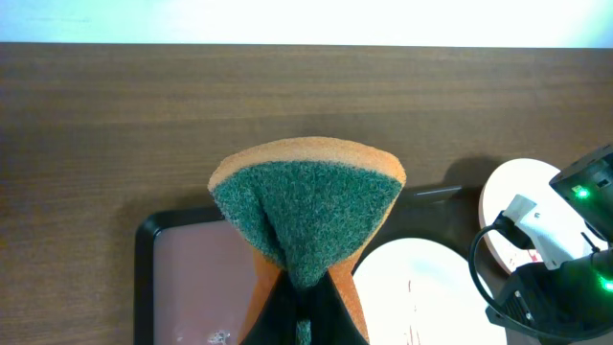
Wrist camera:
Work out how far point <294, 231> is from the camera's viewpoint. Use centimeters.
8.4 cm from the camera.

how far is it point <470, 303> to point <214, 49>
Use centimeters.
They're about 51.3 cm apart.

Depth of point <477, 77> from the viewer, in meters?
I'd say 0.567 m.

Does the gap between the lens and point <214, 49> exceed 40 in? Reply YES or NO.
NO

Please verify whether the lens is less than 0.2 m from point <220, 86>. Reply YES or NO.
NO

